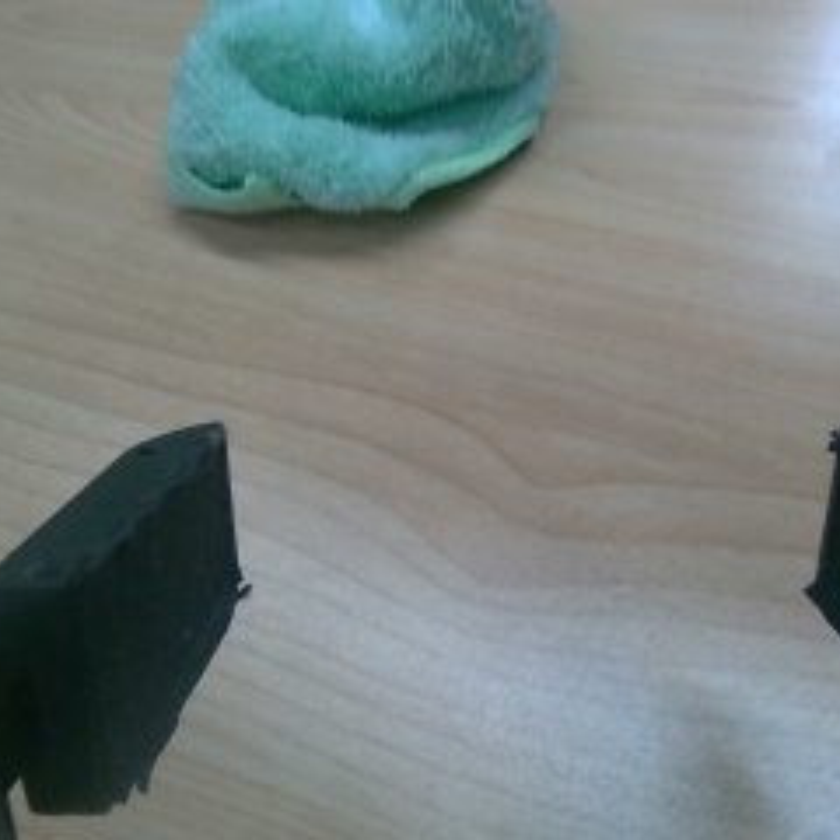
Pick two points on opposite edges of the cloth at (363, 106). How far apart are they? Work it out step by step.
Physical size ≈ 11.0 cm
Opposite edges: (169, 106), (544, 106)
Apparent size = 544 − 169 = 375 px
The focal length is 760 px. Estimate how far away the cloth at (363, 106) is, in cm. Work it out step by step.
Depth = focal length × physical size ÷ apparent size = 760 × 11.0 ÷ 375 = 22.3 cm
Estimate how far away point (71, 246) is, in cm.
23.0
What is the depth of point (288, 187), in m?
0.205
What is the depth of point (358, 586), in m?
0.153
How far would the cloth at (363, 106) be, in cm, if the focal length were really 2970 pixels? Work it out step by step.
Depth = focal length × physical size ÷ apparent size = 2970 × 11.0 ÷ 375 = 87.1 cm
